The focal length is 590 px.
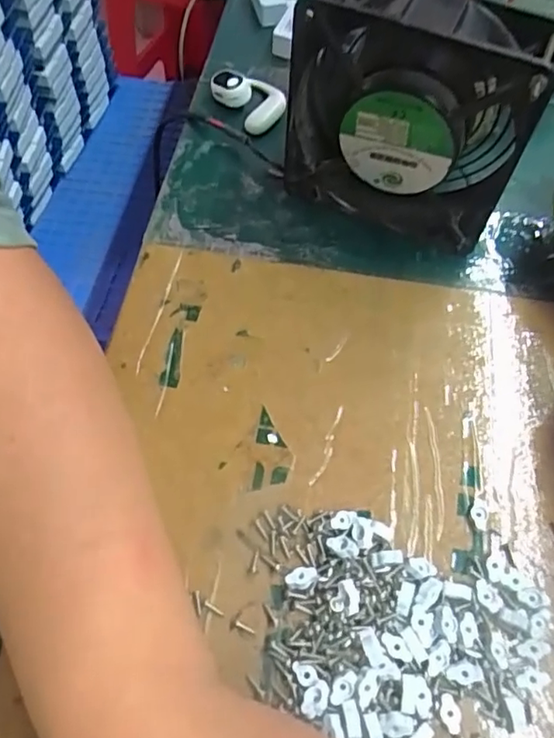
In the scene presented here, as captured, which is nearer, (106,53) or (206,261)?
(206,261)

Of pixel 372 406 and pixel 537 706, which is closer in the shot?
pixel 537 706

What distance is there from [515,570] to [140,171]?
2.288 ft

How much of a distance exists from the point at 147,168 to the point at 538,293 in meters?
0.584

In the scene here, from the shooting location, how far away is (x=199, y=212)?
1.169 feet

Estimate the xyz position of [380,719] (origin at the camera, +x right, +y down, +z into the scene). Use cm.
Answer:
(4.0, 13.6, 22.8)

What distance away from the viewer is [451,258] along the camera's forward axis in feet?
1.120

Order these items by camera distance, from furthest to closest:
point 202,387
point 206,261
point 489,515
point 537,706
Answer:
point 206,261
point 202,387
point 489,515
point 537,706

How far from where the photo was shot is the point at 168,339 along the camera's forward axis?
313mm

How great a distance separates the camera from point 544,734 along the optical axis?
0.228 m

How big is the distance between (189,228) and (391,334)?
0.136 metres

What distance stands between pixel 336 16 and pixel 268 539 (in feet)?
0.782

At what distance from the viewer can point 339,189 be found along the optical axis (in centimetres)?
34.5

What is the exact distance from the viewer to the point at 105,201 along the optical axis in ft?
2.514

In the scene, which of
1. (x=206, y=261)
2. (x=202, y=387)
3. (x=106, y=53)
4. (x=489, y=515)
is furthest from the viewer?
(x=106, y=53)

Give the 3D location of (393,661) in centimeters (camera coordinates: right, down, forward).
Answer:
(4.6, 11.6, 23.3)

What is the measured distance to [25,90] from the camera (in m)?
0.634

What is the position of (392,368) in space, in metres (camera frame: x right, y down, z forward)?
(0.060, 0.000, 0.304)

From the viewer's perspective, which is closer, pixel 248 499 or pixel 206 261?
pixel 248 499

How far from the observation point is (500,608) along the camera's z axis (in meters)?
0.247

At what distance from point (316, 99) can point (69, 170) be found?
1.876 ft

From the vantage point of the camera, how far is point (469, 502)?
27.2 cm

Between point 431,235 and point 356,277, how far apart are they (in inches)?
2.09
